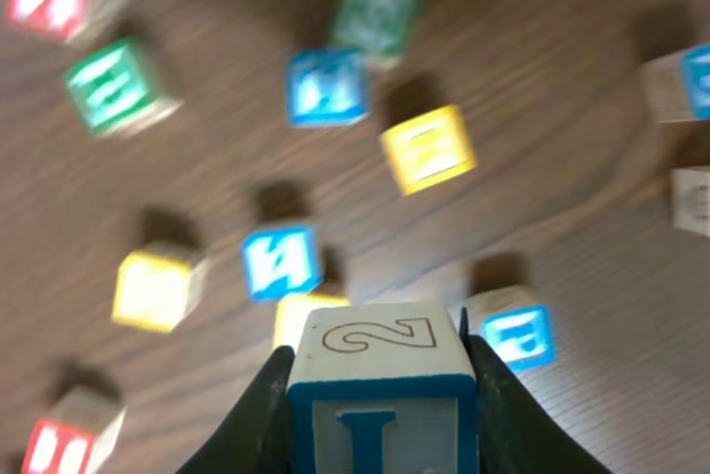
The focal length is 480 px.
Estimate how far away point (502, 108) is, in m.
0.24
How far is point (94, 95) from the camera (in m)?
0.20
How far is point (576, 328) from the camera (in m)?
0.25
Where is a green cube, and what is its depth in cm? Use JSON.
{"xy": [378, 12], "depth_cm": 20.0}
